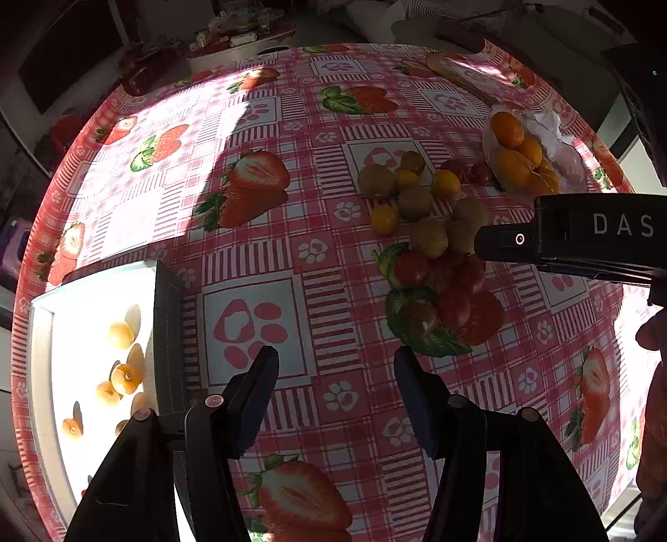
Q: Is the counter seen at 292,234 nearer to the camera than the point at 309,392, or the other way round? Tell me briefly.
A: Closer: the point at 309,392
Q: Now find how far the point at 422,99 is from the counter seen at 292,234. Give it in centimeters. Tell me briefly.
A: About 25.1 cm, straight-line.
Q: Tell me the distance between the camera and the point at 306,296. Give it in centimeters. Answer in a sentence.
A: It's 15.8 cm away.
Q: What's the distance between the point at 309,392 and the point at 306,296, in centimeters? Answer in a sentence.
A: That's roughly 5.8 cm.
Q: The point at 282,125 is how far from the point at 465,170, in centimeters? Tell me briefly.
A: Estimated: 18.1 cm.
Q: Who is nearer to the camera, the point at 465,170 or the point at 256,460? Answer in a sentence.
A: The point at 256,460 sits closer.
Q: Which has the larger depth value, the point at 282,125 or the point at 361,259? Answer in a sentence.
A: The more distant is the point at 282,125.
